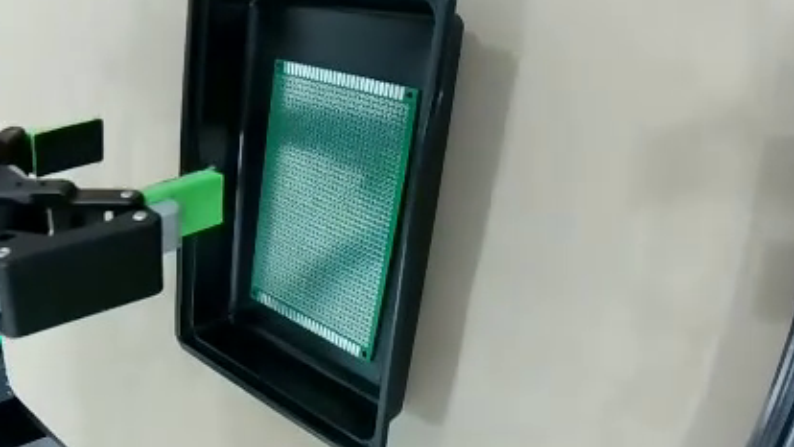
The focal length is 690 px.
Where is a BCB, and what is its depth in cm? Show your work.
Position in the image: (332, 210)
Endpoints: (304, 328), (349, 73)
Apparent size = sqrt((349 - 304)^2 + (328 - 73)^2) = 259 px
True size ≈ 12.1 cm
Distance from the camera = focal length * true size / apparent size = 690 * 12.1 / 259 = 32.2 cm
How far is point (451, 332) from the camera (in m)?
0.272
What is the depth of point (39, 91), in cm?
47.6
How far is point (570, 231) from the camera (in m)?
0.227
